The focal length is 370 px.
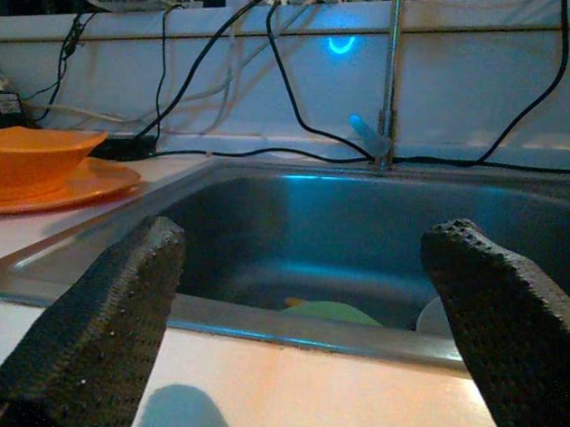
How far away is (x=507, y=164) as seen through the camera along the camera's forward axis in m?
0.536

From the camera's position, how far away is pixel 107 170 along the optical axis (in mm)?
482

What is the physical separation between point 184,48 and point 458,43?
415 millimetres

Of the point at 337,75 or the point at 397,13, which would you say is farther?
the point at 337,75

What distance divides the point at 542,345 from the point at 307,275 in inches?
19.05

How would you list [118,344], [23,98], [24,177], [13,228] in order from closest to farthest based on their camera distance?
[118,344]
[13,228]
[24,177]
[23,98]

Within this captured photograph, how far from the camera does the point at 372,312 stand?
0.494 meters

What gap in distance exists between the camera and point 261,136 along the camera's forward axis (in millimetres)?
623

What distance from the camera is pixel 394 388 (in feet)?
0.452

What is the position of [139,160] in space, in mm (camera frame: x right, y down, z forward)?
(-241, -89, 601)

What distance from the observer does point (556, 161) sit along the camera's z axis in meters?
0.523

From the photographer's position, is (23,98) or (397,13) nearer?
(397,13)

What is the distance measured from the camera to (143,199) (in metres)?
0.398

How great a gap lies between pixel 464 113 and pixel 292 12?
29.5cm

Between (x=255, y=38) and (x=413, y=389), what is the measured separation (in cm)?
54.4

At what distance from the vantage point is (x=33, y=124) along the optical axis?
690 mm

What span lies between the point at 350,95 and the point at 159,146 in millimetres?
345

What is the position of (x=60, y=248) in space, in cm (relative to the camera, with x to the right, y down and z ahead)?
(-16.8, 2.6, 27.1)

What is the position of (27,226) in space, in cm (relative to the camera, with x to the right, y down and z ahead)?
(-22.6, 1.1, 31.8)

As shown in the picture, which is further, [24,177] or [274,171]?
[274,171]

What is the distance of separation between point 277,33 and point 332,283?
37.9 centimetres

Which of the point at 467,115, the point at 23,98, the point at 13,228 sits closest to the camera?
the point at 13,228

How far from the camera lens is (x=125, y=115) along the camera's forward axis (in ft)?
2.136
